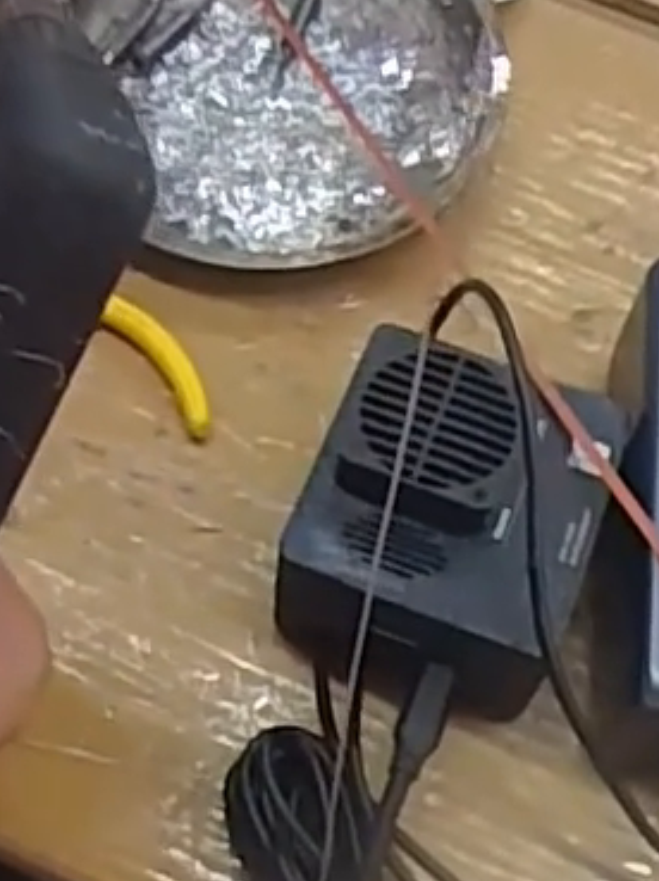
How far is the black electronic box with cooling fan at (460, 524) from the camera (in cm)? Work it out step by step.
Edges: (486, 355), (339, 683)
Physical span ≈ 9.2 cm
Span in pixels = √((486 - 339)² + (683 - 355)²) = 359 px
Focal length ≈ 1370 px
Distance = focal length × physical span / span in pixels = 1370 × 9.2 / 359 = 35.1 cm
